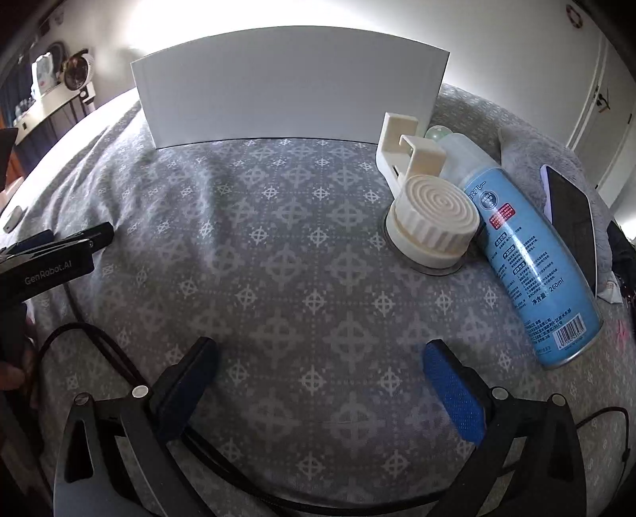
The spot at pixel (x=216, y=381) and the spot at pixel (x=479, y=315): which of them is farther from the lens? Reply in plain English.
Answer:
Between the spot at pixel (x=216, y=381) and the spot at pixel (x=479, y=315), the one lying at greater depth is the spot at pixel (x=479, y=315).
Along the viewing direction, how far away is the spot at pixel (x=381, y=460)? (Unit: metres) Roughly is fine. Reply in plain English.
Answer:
The spot at pixel (x=381, y=460) is at a depth of 0.09 m.
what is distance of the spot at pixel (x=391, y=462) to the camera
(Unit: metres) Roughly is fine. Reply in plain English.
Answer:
The estimated depth of the spot at pixel (x=391, y=462) from the camera is 0.09 m.
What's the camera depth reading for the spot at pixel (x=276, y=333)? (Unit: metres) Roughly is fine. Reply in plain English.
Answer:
The range from the camera to the spot at pixel (x=276, y=333) is 0.13 m.
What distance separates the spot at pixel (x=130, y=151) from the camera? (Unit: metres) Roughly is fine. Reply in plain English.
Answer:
Judging by eye, the spot at pixel (x=130, y=151) is 0.21 m from the camera.
